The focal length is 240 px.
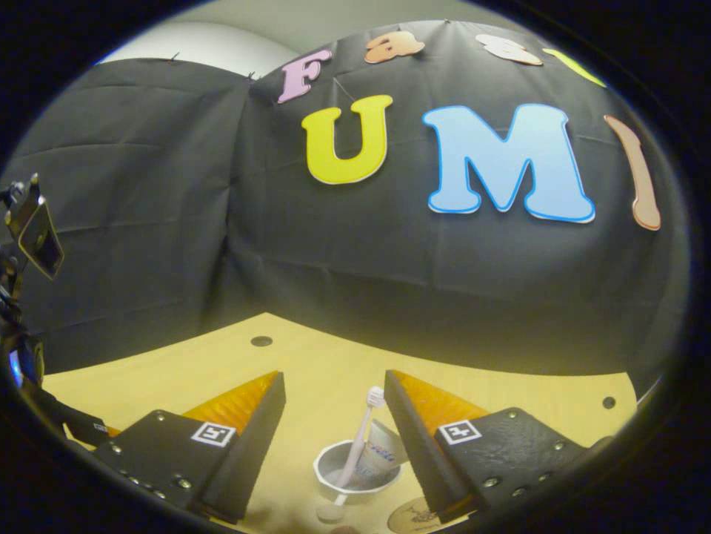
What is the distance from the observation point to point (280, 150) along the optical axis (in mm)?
696

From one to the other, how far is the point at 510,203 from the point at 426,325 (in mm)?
345

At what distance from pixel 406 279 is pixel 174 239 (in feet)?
2.64

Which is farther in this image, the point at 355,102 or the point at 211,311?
the point at 211,311

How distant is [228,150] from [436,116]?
798 mm

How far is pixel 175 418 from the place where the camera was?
0.06m

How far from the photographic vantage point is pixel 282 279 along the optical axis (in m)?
0.75

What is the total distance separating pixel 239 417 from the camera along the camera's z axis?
7.6 centimetres

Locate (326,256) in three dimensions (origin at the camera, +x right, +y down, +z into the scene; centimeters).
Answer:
(-8.1, -3.4, 65.5)

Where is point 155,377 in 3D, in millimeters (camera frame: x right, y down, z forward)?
(-389, 246, 291)

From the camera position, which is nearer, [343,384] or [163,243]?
[343,384]

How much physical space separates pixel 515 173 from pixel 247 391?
20.59 inches

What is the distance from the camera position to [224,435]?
0.06 meters

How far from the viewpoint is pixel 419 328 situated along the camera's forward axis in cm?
51.5

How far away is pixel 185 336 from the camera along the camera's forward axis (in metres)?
0.73

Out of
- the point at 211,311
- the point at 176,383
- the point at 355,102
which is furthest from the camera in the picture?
the point at 211,311

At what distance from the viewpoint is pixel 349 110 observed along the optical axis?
560 mm

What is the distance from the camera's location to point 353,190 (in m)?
0.59

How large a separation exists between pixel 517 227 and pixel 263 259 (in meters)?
0.76

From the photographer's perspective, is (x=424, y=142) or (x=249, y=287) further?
(x=249, y=287)

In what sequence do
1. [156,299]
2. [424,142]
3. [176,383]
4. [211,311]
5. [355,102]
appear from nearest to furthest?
[176,383]
[424,142]
[355,102]
[156,299]
[211,311]

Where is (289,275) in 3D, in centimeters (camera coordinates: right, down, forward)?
(-21.0, 3.0, 73.3)

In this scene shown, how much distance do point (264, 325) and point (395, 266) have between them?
40.7 centimetres
